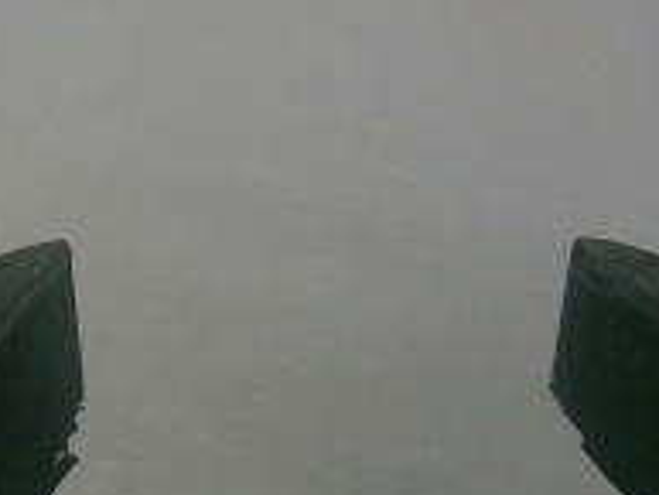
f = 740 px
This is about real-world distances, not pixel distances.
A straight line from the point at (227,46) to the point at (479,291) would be 0.11 m long.
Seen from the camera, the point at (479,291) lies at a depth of 0.18 m.
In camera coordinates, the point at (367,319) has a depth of 0.17 m.
